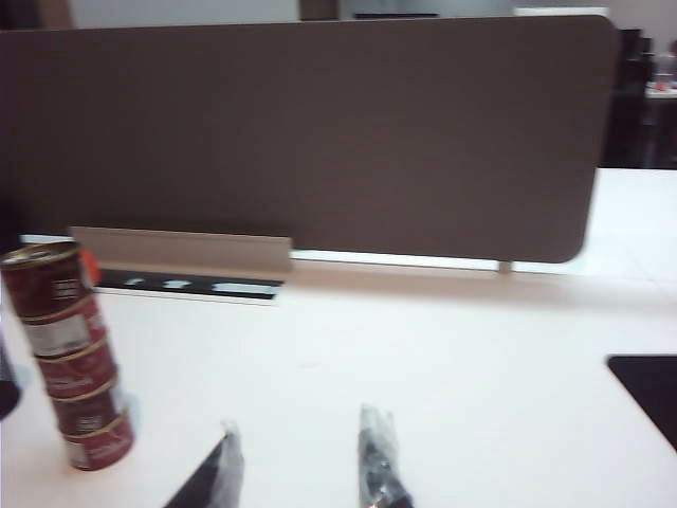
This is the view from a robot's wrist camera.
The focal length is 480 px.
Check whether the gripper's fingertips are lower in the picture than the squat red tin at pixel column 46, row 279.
Yes.
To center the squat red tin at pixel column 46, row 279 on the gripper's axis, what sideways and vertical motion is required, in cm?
The sideways and vertical offset from the gripper's axis to the squat red tin at pixel column 46, row 279 is 19.8 centimetres to the left and 10.5 centimetres down.
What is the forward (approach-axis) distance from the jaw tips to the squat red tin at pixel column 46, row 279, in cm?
Only counting the approach direction, the squat red tin at pixel column 46, row 279 is forward of the fingertip plane by 20.3 centimetres.
